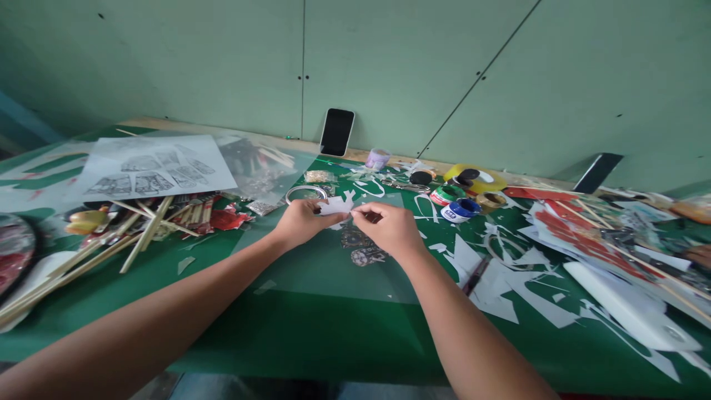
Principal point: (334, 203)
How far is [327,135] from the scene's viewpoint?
50.4 centimetres

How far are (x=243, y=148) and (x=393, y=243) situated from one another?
1.518ft

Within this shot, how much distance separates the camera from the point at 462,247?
0.346 m

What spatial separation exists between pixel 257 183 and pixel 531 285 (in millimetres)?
560

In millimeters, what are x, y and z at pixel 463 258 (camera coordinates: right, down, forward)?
(235, 132, 328)

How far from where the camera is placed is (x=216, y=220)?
0.308m

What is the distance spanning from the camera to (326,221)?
261 millimetres

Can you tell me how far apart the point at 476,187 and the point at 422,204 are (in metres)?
0.193

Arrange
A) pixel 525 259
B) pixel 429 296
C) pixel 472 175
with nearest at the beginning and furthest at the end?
pixel 429 296
pixel 525 259
pixel 472 175

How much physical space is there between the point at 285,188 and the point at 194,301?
27.0 centimetres

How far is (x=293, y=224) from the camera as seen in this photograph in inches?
9.60

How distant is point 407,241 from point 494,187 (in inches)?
17.47

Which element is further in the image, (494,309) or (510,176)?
(510,176)

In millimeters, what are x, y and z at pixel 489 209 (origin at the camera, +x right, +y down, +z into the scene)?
(375, 20, 437)

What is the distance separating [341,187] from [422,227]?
0.209m

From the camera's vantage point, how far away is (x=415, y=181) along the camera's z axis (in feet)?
1.568

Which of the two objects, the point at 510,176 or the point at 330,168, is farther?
the point at 510,176

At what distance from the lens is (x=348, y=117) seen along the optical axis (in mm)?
488

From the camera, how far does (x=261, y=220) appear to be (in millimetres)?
319

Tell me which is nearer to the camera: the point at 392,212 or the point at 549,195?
the point at 392,212

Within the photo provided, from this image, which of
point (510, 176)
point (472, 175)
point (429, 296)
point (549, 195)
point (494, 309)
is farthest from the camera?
point (510, 176)

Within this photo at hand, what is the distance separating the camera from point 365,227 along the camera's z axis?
0.819 ft

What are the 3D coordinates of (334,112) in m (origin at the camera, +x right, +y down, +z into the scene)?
(0.000, -0.322, 0.481)
